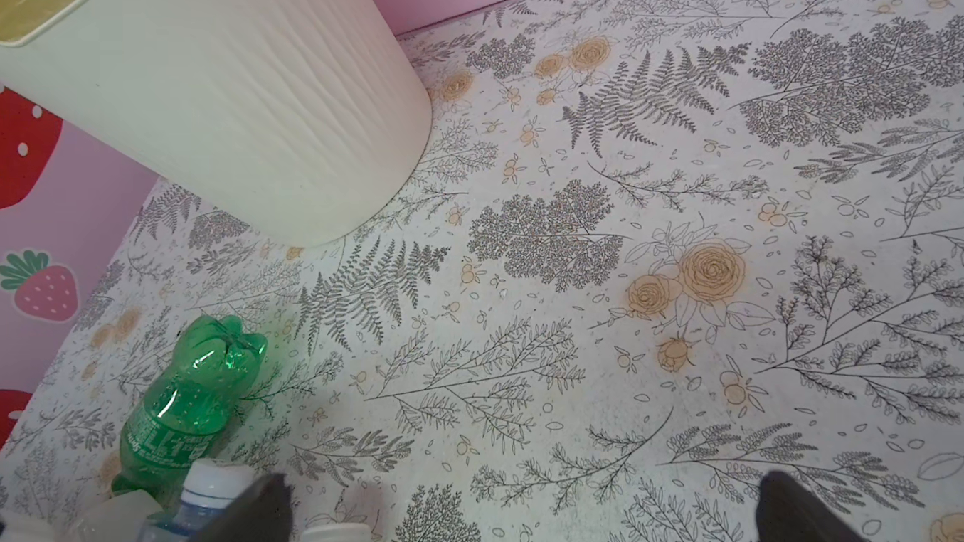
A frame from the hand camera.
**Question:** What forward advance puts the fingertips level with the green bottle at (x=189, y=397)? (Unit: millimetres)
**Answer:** 208 mm

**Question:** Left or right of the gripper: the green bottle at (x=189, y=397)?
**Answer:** left

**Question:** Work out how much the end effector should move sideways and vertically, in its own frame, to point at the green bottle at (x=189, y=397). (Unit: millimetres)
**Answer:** left 247 mm / down 178 mm

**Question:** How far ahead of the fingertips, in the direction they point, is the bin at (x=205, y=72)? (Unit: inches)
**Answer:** 10.3 in

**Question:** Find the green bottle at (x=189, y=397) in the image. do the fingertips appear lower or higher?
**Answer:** lower

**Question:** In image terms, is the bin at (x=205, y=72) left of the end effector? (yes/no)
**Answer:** yes

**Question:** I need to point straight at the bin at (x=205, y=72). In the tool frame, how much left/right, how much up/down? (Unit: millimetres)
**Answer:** left 204 mm / up 33 mm

